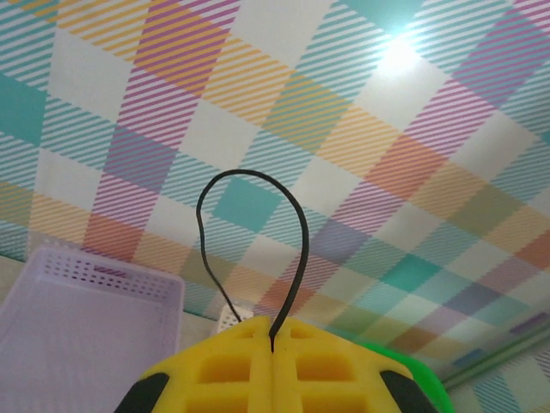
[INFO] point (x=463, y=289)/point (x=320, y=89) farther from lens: Point (x=463, y=289)
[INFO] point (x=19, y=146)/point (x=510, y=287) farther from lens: Point (x=510, y=287)
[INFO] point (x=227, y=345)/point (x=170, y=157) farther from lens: Point (x=170, y=157)
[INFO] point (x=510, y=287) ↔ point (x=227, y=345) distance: 795 millimetres
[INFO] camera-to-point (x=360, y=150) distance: 482 millimetres
